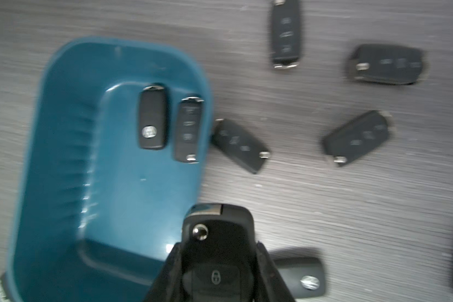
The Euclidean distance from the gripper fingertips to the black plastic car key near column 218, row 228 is 26 mm.
